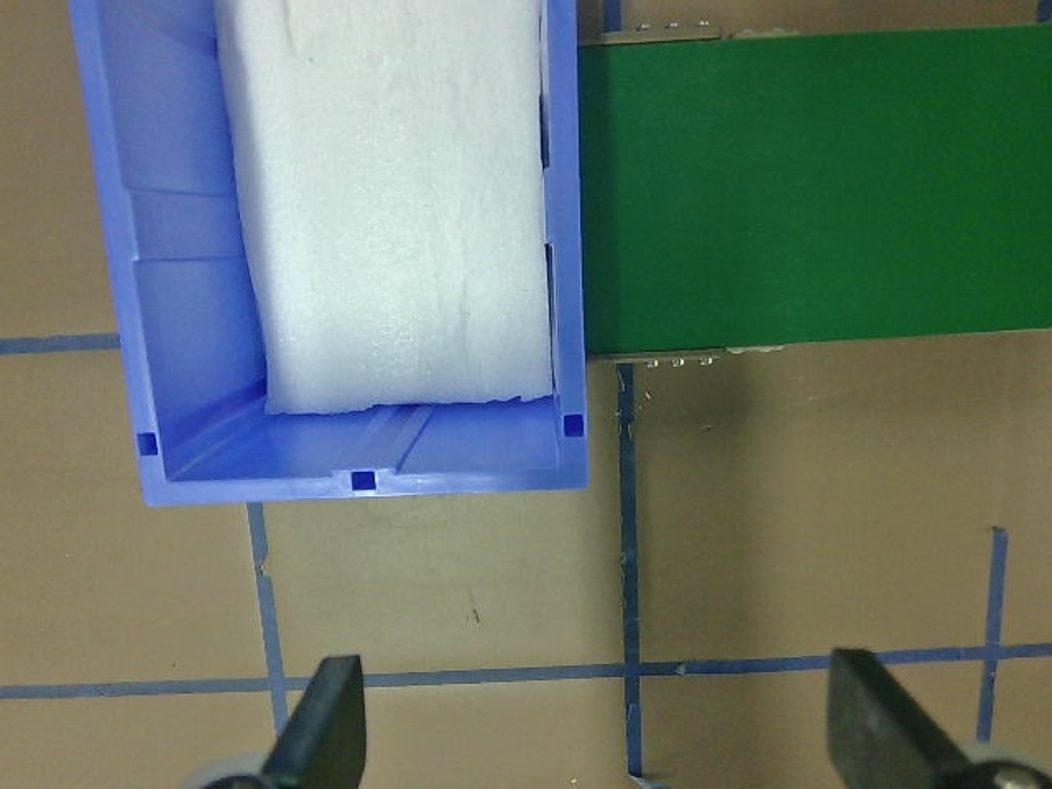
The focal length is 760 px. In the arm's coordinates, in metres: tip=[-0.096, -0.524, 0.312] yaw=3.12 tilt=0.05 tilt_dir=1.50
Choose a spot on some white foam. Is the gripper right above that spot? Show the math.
White foam: at (385, 122)
Going straight down, the gripper lands at: (562, 461)
Error right in the picture: about -0.090 m
Error up in the picture: about 0.163 m
Picture right, in the arm's axes = (cos(yaw), sin(yaw)) = (cos(3.12), sin(3.12)) = (-1.000, 0.022)
Picture up, in the arm's axes = (-sin(yaw), cos(yaw)) = (-0.022, -1.000)
Move = error right * picture right + error up * picture up = -0.090 * (-1.000, 0.022) + 0.163 * (-0.022, -1.000) = (0.086, -0.165) m
New position = tip + move = (-0.096, -0.524) + (0.086, -0.165) = (-0.010, -0.689) m
Length of the move = sqrt(0.086^2 + (-0.165)^2) = 0.186 m
Lined up (within 0.02 m)? 0.186 >= 0.02, so no
